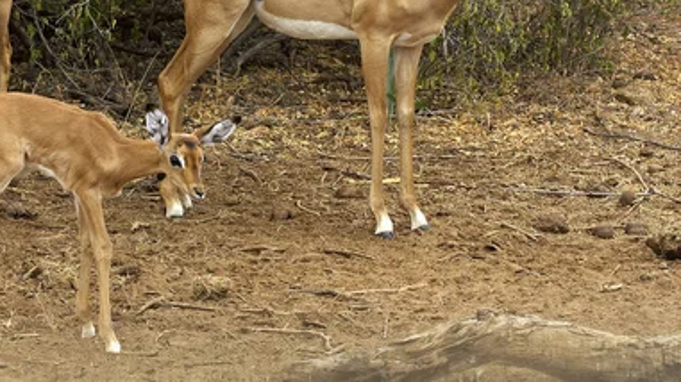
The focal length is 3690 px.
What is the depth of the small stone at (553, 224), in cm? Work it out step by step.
Opposite edges: (532, 224), (569, 224)
Physical span: about 14.7 cm
Span in the image = 569 - 532 = 37 px
Depth = focal length * physical span / span in the image = 3690 * 14.7 / 37 = 1466.0 cm
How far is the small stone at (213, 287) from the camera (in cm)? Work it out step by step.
Opposite edges: (193, 287), (233, 287)
Physical span: about 14.0 cm
Span in the image = 233 - 193 = 40 px
Depth = focal length * physical span / span in the image = 3690 * 14.0 / 40 = 1291.5 cm
